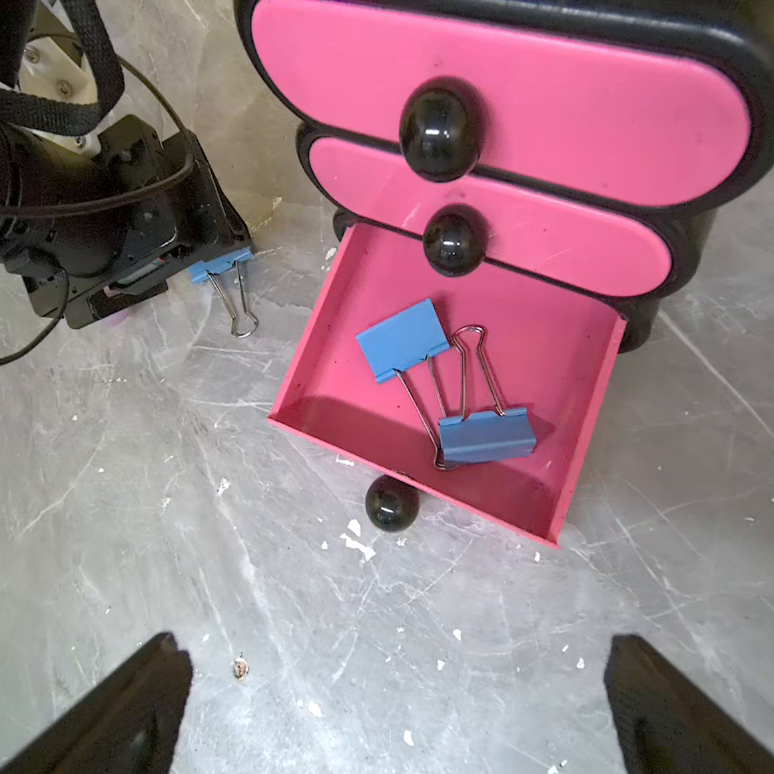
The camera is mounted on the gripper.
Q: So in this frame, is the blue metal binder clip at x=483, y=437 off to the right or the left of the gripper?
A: Right.
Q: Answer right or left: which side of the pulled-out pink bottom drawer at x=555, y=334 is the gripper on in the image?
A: Left.
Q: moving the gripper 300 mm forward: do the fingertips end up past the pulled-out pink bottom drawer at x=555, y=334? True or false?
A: True.
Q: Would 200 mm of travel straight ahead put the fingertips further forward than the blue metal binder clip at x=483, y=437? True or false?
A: True.
